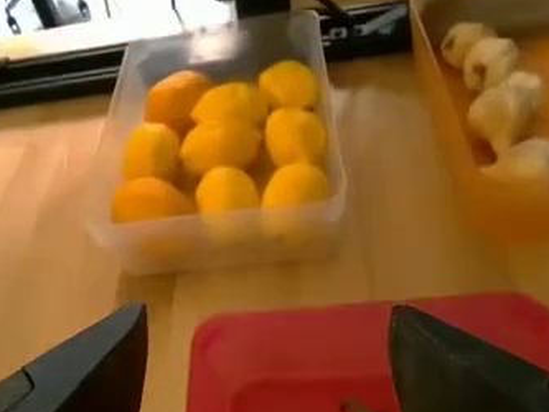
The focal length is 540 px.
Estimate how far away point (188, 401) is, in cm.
26.9
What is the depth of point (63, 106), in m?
0.60
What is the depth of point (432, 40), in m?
0.51
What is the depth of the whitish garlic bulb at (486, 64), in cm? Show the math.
Physical size ≈ 4.0 cm
Edges: (465, 64), (516, 64)
Size in pixels = 516 − 465 = 51 px
Depth = focal length × physical size ÷ size in pixels = 540 × 4.0 ÷ 51 = 42.4 cm
